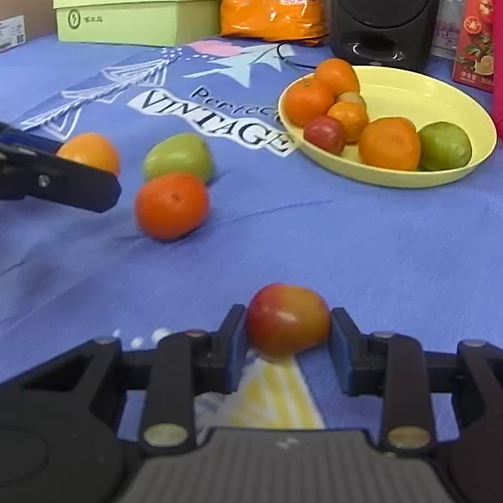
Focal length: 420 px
quick one: does the green fruit located at [181, 153] move right or left to get to the small orange located at [388, 143]? Right
relative to the camera, is the yellow plate located at [391, 93] farther or closer than the green fruit located at [181, 153]? Farther
Against the yellow plate located at [391, 93], is the small orange located at [388, 143] nearer to or farther from the camera? Reply closer or farther. Closer
